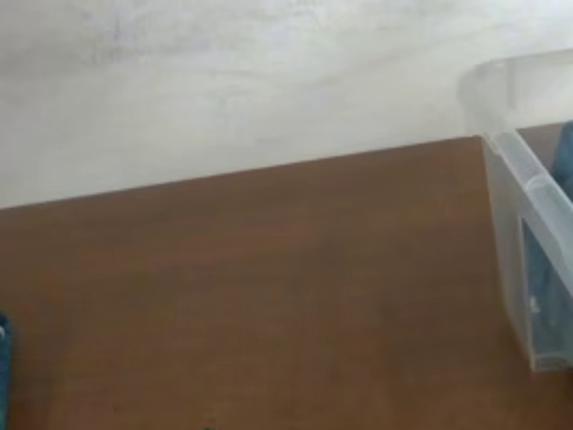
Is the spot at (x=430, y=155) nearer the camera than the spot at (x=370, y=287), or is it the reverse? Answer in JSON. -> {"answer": "spot at (x=370, y=287)"}
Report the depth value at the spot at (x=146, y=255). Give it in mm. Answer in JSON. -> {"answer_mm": 535}
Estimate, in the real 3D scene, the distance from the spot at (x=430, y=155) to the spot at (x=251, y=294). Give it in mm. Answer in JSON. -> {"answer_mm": 230}
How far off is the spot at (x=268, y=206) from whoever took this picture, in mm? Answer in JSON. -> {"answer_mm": 571}
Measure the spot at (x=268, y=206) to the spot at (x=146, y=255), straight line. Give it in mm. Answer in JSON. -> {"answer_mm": 104}
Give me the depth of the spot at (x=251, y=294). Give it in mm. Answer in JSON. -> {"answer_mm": 457}
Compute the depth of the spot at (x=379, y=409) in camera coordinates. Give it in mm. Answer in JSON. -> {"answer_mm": 341}
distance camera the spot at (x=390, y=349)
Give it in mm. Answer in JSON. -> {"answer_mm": 380}
